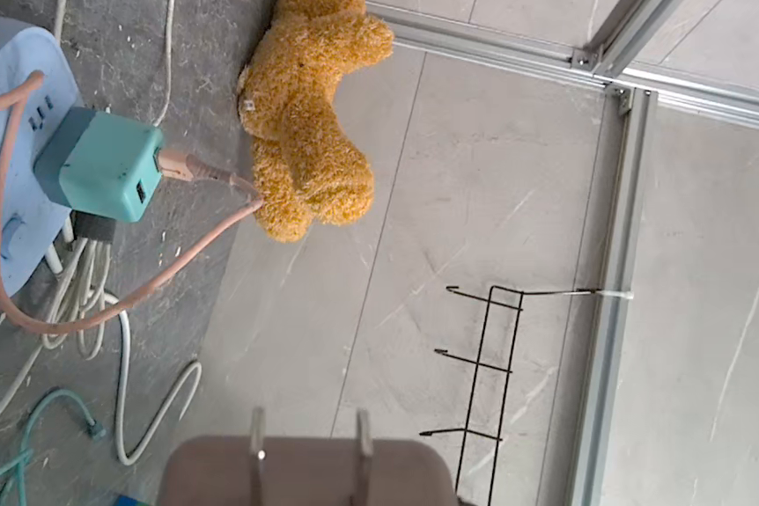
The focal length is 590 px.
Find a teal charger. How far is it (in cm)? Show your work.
Pixel: (94, 165)
Opposite edges: (86, 212), (113, 114)
Size in the image = √((113 - 86)² + (212 - 114)²) = 102 px
Physical size ≈ 4.4 cm
Distance from the camera = focal length · physical size / size in the image = 590 · 4.4 / 102 = 25.5 cm
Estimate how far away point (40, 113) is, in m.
0.26
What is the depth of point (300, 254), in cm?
78.8
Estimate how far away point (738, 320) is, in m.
0.71
